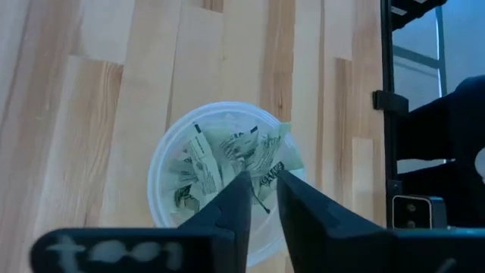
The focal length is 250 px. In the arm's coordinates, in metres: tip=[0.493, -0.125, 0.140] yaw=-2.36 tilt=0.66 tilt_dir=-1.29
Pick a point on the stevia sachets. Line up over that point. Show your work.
Stevia sachets: pixel (228, 155)
Going straight down, the gripper lands at: (204, 189)
Gap right in the image ≈ 0.003 m
Gap up in the image ≈ 0.023 m
Image right, in the arm's axes = (cos(yaw), sin(yaw)) = (cos(-2.36), sin(-2.36)) = (-0.710, -0.704)
Image up, in the arm's axes = (-sin(yaw), cos(yaw)) = (0.704, -0.710)
Move = gap right × image right + gap up × image up = 0.003 × (-0.710, -0.704) + 0.023 × (0.704, -0.710) = (0.014, -0.018) m
Goal = tip + move = (0.493, -0.125) + (0.014, -0.018) = (0.507, -0.143) m
Distance to move = √(0.014² + (-0.018)²) = 0.023 m
Lined up already (within 0.02 m)? 0.023 ≥ 0.02, so no
